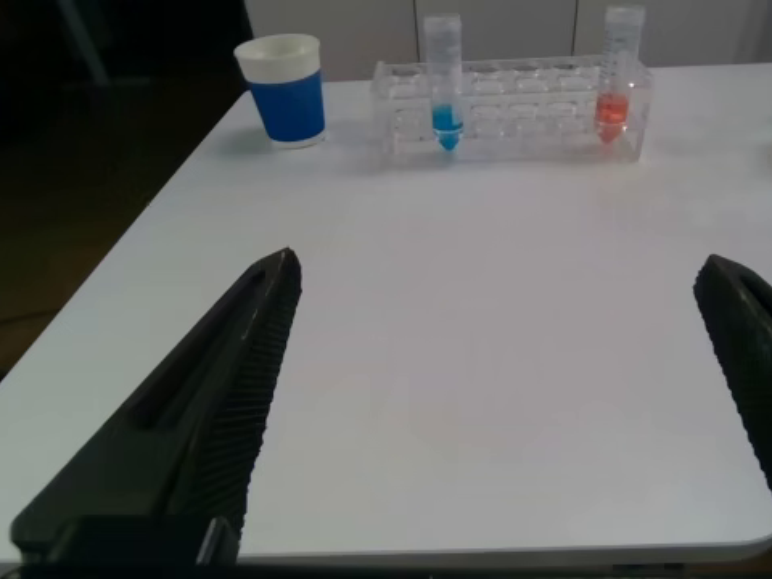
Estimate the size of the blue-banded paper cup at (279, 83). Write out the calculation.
Actual span: about 10.5 cm
Edge pixels: (276, 36), (284, 147)
Span in the image = sqrt((284 - 276)^2 + (147 - 36)^2) = 111 px
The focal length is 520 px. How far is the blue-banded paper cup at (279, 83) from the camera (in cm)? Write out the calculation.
Depth = focal length * actual span / span in the image = 520 * 10.5 / 111 = 49.2 cm
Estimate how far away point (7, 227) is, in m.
1.895
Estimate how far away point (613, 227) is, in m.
0.390
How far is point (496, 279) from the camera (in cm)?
35.0
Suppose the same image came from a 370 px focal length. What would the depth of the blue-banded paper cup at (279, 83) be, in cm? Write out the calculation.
Depth = focal length * actual span / span in the image = 370 * 10.5 / 111 = 35.0 cm
